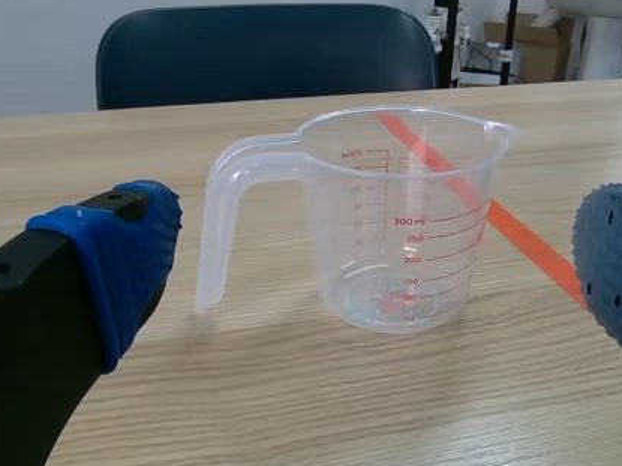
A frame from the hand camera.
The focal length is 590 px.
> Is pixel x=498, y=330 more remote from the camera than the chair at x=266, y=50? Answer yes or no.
No.
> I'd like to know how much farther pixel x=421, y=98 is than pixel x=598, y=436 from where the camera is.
42.3 cm.
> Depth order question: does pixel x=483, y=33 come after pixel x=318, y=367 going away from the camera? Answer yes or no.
Yes.
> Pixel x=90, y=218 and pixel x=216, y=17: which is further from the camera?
Pixel x=216, y=17.
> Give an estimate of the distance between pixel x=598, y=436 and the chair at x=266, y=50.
63.1 cm.
